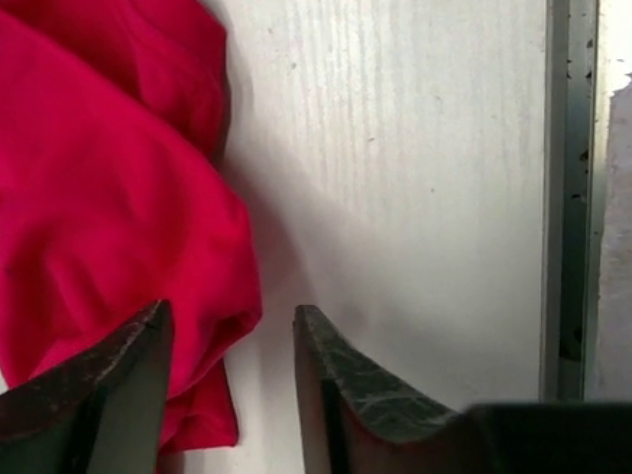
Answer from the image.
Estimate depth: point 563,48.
Around 13.3 centimetres.
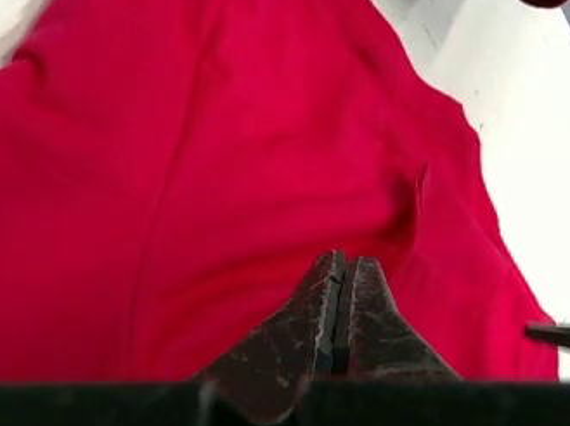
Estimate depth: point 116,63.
Around 22.8 centimetres.
